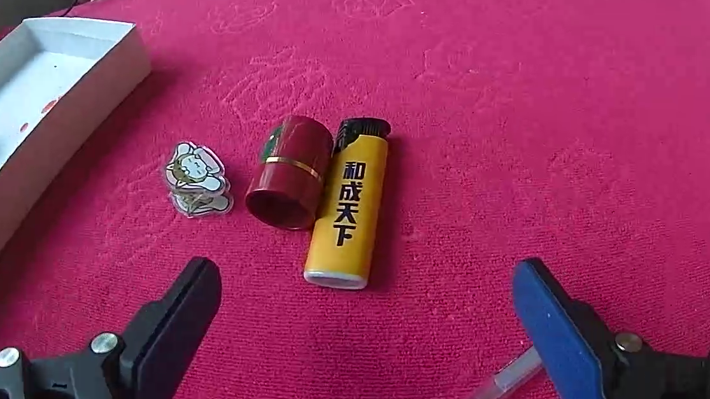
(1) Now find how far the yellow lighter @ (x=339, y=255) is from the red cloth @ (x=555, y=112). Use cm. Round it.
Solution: approximately 13 cm
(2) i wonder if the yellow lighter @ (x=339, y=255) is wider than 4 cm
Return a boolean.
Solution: false
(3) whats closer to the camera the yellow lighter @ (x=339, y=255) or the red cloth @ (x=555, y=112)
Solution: the yellow lighter
